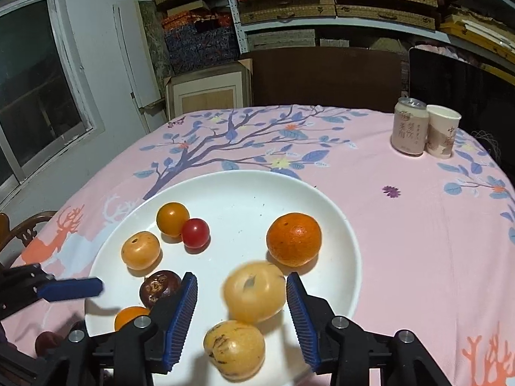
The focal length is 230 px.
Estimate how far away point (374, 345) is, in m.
0.06
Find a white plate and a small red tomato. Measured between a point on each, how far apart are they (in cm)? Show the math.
White plate: pixel (240, 203), depth ≈ 27.6 cm
Small red tomato: pixel (196, 232), depth ≈ 22.9 cm
Offset in the image plane ≈ 5.4 cm
Depth offset = 27.6 - 22.9 = 4.7 cm
Straight-line distance = √(offset in the image plane² + depth offset²) = √(5.4² + 4.7²) = 7.2 cm
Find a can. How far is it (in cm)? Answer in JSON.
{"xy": [410, 129], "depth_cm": 28.8}
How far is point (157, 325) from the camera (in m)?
0.08
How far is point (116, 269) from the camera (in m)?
0.23
